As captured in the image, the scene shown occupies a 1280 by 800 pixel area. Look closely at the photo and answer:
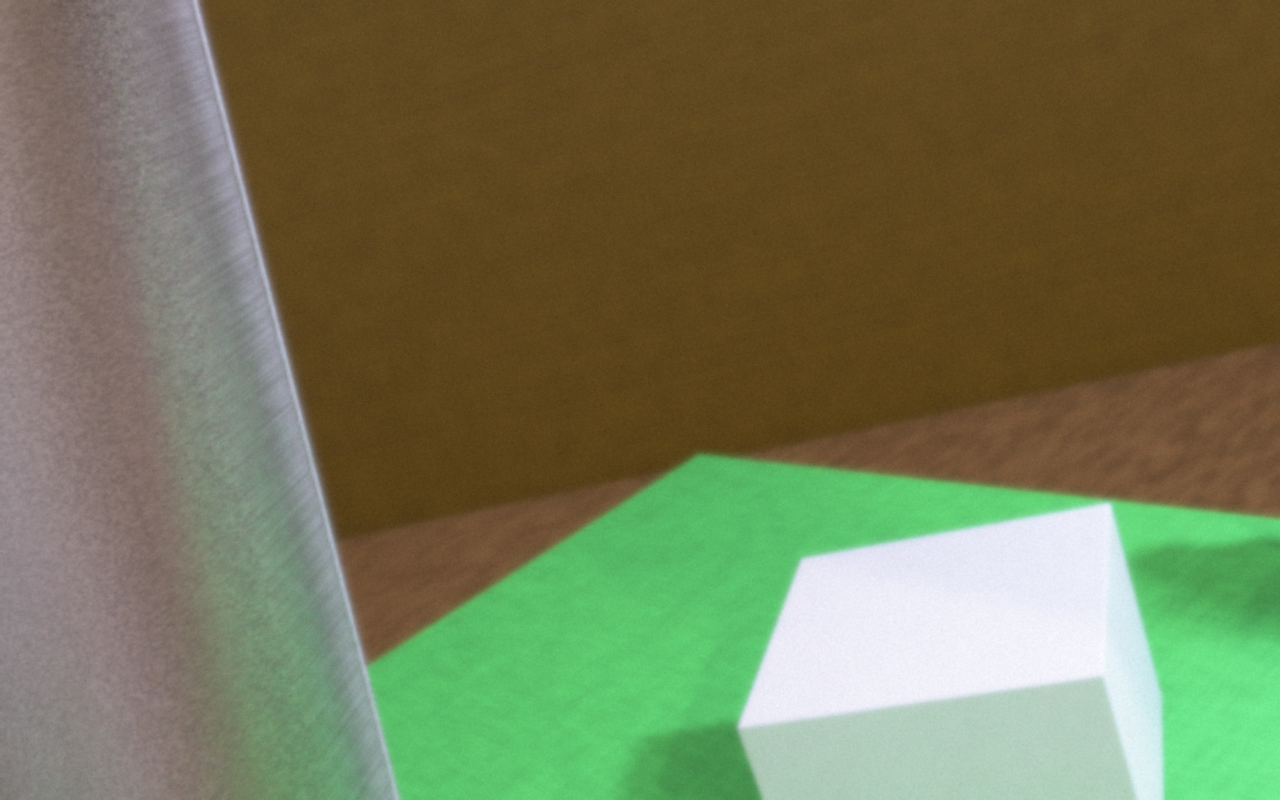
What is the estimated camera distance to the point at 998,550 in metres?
0.700

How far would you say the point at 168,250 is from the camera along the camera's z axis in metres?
0.214

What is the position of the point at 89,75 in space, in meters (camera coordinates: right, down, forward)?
(-0.066, -0.039, 0.204)

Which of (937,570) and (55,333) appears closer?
(55,333)

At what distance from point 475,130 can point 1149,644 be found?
2.881 m

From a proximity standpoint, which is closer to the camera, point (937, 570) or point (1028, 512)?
point (937, 570)

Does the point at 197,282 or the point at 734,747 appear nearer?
the point at 197,282

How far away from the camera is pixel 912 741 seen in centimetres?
61.9

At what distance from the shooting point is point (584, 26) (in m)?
3.376

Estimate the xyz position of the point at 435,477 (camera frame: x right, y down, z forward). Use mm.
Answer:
(-466, 177, 3874)

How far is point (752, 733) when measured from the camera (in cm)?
63.6

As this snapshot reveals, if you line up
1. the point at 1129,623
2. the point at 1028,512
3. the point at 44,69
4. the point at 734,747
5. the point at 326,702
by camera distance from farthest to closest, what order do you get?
the point at 1028,512
the point at 734,747
the point at 1129,623
the point at 326,702
the point at 44,69

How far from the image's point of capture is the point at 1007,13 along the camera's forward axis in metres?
3.161

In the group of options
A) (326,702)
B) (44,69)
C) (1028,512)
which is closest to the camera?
(44,69)

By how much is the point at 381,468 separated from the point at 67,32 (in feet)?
12.282

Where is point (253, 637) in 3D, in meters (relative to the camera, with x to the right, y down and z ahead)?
(-0.052, 0.032, 0.230)

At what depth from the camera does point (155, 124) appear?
21.2 centimetres

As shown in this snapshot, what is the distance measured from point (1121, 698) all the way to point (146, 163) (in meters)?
0.491

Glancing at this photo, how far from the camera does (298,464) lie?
0.241 metres

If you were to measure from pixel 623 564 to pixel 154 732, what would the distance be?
0.847m

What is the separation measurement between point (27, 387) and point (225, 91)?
358.3 centimetres

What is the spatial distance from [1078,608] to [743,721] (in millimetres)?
132

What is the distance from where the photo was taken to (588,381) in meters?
3.680
